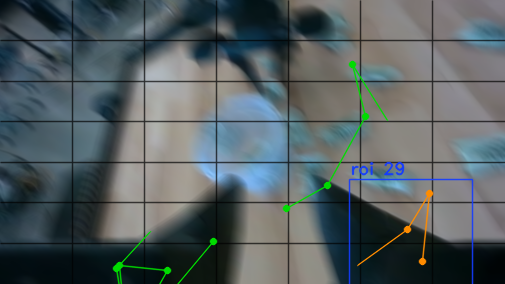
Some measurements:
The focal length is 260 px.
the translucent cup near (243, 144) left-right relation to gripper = left
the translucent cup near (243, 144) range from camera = 0.383 m
